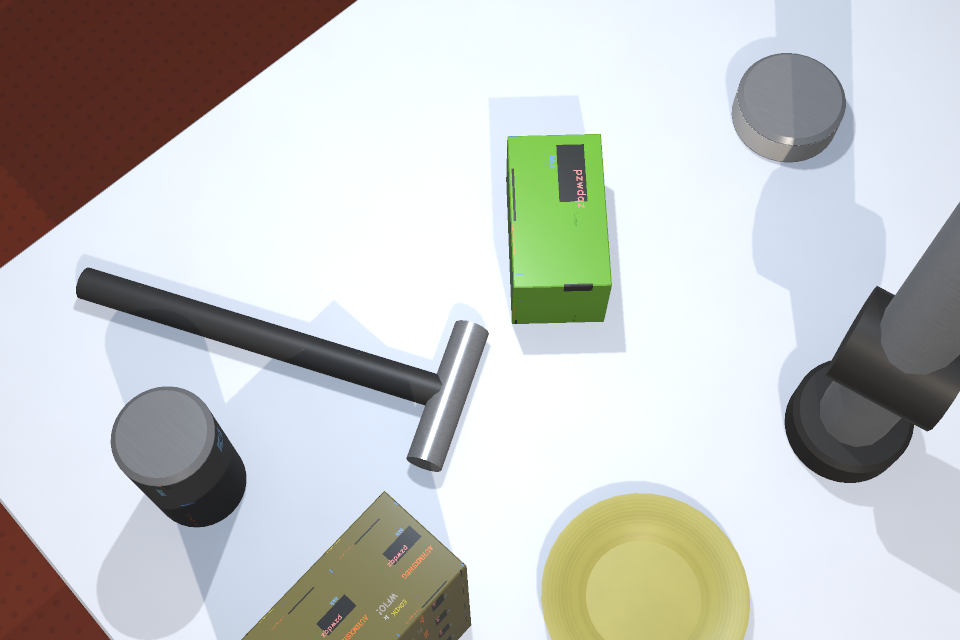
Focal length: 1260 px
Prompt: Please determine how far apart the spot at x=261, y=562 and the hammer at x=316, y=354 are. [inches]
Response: 6.0 inches

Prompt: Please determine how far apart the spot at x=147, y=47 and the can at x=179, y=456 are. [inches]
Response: 59.7 inches

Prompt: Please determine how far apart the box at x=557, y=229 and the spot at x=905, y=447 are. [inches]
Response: 11.4 inches

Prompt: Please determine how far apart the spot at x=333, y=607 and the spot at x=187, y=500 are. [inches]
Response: 7.7 inches

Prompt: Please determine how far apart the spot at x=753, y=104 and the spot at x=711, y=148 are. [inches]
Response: 1.9 inches

